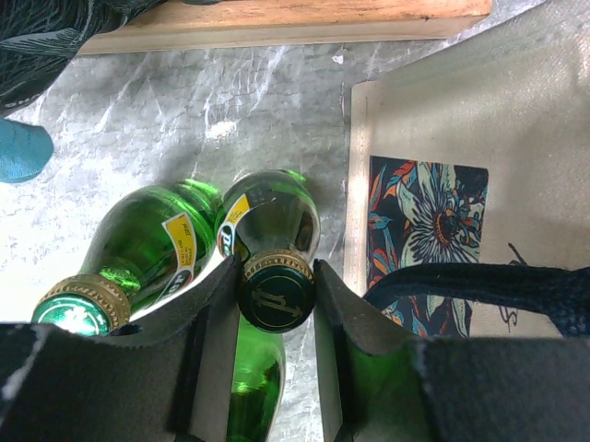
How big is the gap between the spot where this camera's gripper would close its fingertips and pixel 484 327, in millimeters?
97

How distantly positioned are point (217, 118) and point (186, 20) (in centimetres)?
7.6

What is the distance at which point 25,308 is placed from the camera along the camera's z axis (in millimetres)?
301

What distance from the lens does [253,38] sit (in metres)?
0.26

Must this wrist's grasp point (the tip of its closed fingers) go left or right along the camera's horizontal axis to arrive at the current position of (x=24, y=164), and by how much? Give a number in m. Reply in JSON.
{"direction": "left", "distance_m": 0.089}

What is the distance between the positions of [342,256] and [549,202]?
213 millimetres

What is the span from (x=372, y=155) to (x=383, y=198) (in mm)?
42

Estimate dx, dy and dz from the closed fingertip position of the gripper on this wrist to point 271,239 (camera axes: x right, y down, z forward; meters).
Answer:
(-0.005, -0.010, 0.024)

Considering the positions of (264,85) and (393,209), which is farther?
(264,85)

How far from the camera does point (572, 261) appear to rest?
4.10 inches

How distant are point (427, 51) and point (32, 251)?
361mm

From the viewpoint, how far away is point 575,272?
7.2 cm

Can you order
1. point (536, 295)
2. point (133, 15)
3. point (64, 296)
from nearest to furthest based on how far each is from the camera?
point (536, 295), point (64, 296), point (133, 15)

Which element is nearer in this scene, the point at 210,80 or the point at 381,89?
the point at 381,89

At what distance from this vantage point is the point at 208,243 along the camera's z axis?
0.23 meters

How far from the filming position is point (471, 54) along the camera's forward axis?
0.450 feet

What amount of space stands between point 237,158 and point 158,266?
146 mm

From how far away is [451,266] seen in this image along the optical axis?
116mm

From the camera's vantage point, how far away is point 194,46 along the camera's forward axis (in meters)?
0.27

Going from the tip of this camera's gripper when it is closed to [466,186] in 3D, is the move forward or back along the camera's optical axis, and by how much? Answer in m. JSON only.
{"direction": "forward", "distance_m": 0.019}

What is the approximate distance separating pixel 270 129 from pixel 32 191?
7.67 inches

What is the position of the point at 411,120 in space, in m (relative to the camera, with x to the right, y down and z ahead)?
(0.070, -0.061, 0.213)

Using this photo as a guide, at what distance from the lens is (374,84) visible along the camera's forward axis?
0.904 feet

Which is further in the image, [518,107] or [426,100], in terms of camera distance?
[426,100]

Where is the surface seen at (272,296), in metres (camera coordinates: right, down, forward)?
(-0.006, 0.020, 0.100)

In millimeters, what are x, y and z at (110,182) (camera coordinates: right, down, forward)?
(-147, -32, 287)

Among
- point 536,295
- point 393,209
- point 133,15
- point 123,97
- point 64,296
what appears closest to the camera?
point 536,295
